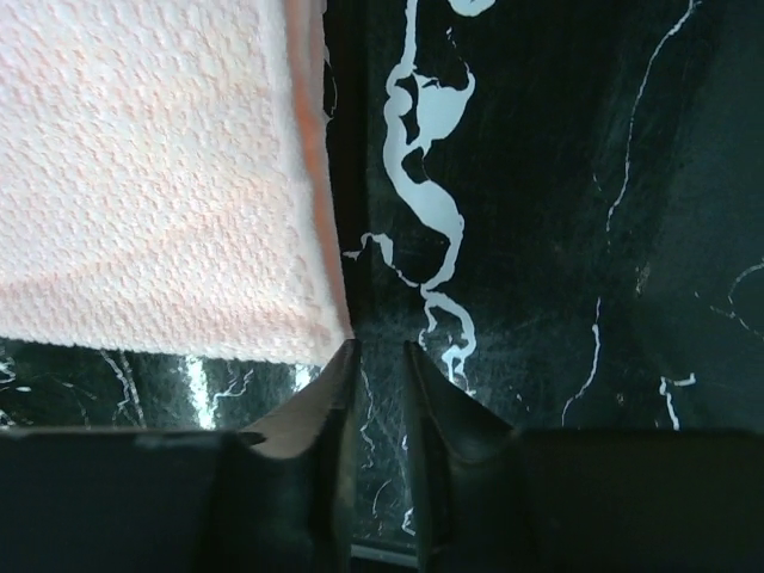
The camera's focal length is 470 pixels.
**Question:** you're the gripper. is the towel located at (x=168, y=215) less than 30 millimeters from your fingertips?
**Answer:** No

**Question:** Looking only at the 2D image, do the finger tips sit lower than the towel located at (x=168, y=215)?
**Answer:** Yes

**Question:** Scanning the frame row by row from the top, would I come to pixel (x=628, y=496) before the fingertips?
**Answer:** No

